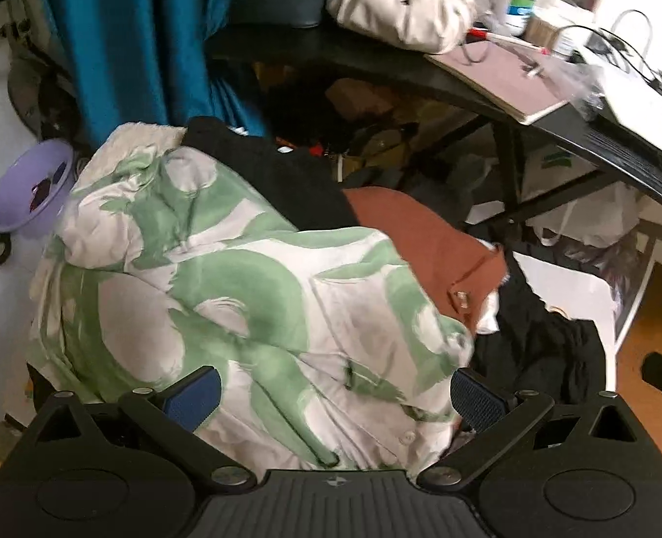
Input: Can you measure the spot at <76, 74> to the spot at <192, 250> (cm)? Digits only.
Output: 36.6
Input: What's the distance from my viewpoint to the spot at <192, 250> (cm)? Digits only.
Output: 30.4
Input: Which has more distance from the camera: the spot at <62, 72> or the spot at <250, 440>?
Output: spot at <62, 72>
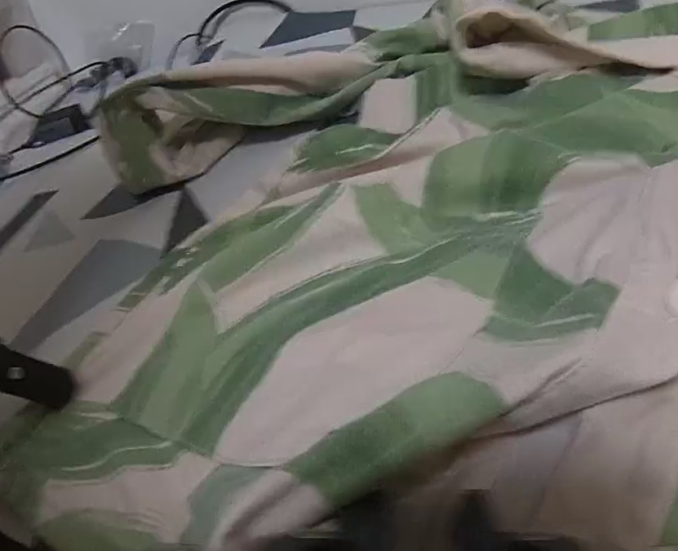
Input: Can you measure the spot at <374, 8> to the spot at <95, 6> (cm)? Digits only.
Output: 32.8
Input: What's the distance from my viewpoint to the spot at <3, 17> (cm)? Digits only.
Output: 58.2
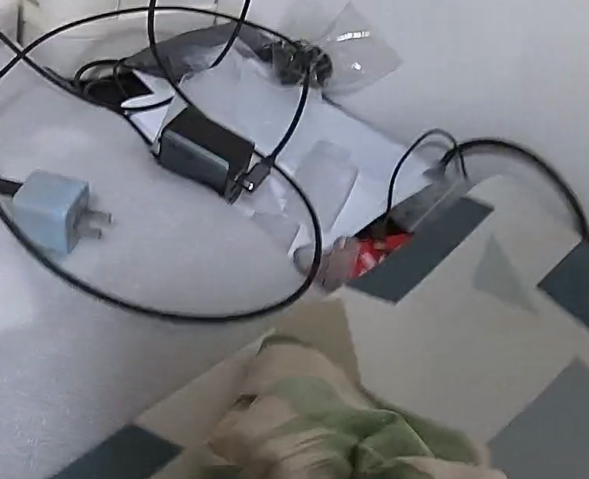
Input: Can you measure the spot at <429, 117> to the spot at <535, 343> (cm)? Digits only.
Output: 21.7
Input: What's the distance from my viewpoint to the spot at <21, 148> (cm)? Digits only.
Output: 31.7
